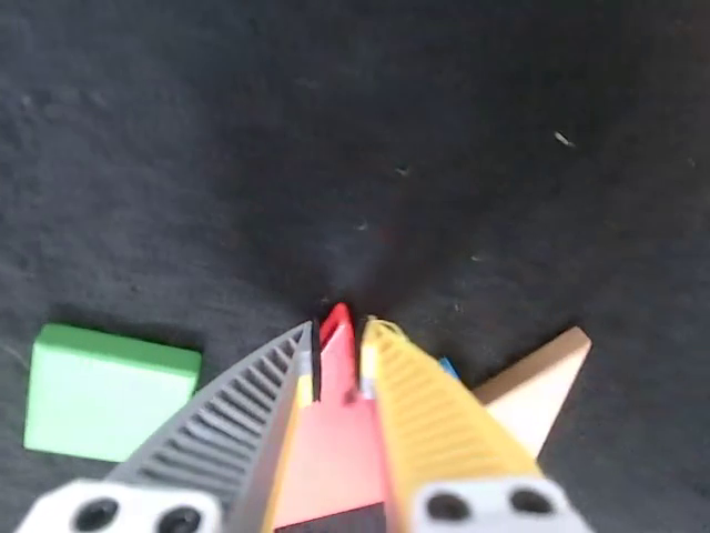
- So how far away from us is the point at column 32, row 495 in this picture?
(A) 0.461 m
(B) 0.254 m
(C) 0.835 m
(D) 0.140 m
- (D) 0.140 m
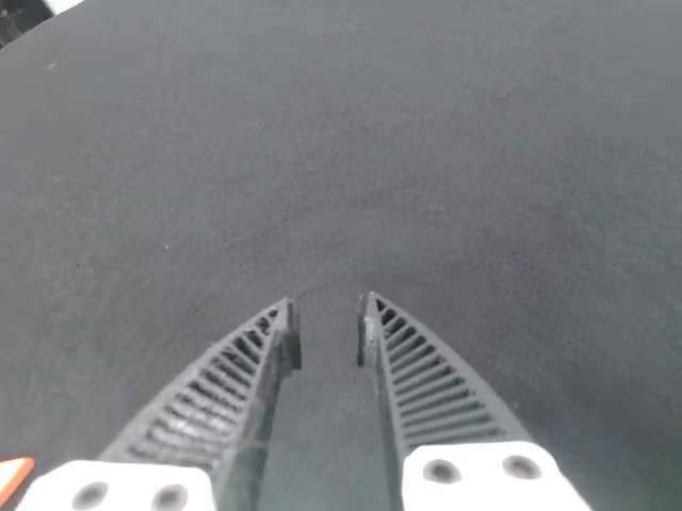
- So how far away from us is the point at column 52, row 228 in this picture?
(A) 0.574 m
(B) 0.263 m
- (B) 0.263 m
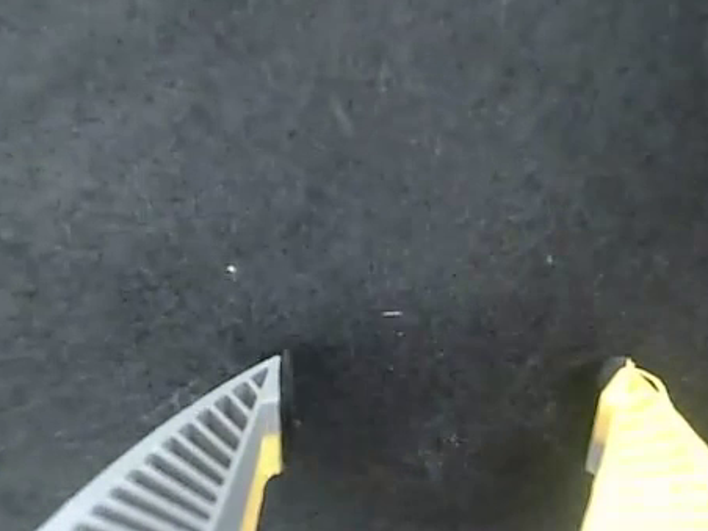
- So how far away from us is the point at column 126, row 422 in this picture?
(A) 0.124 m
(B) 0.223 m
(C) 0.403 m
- (A) 0.124 m
